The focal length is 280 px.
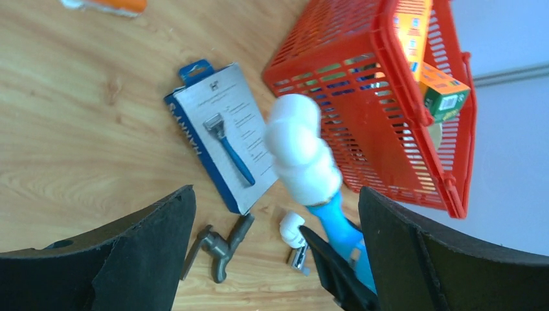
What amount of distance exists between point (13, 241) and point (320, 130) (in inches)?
16.98

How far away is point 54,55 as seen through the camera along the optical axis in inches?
10.83

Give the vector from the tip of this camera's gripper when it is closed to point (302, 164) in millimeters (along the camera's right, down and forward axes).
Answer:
(15, -13, 15)

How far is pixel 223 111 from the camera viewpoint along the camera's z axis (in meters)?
0.384

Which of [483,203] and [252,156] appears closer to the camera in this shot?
[252,156]

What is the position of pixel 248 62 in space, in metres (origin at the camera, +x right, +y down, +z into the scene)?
(-0.051, -0.158, 0.462)

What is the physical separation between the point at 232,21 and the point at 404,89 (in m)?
0.281

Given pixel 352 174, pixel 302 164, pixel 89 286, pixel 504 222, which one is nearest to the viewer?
pixel 89 286

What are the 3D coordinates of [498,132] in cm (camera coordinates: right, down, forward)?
(61.7, -7.3, 78.2)

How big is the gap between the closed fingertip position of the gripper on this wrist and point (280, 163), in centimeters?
2.5

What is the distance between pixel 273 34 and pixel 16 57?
0.365m

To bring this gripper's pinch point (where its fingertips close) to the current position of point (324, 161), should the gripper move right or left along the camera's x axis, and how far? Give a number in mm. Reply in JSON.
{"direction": "right", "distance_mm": 28}

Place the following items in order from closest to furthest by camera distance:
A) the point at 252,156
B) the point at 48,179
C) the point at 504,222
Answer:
the point at 48,179 → the point at 252,156 → the point at 504,222

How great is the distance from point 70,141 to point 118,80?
8.5cm

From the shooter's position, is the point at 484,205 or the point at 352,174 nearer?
the point at 352,174

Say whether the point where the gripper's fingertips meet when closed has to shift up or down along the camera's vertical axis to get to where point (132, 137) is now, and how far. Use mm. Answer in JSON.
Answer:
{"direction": "up", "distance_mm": 41}

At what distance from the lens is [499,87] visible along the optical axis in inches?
32.12

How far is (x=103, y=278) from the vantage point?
71mm

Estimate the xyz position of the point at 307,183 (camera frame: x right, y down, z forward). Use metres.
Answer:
(0.017, 0.015, 0.170)

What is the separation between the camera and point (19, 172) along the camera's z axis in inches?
10.00

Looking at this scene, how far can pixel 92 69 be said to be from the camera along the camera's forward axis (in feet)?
0.979

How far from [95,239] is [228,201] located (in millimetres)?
328

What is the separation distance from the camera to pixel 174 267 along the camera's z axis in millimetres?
119

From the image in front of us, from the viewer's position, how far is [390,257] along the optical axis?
0.107 metres

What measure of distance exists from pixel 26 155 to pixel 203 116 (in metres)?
0.180

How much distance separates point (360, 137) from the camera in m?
0.477

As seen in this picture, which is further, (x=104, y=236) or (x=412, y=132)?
(x=412, y=132)
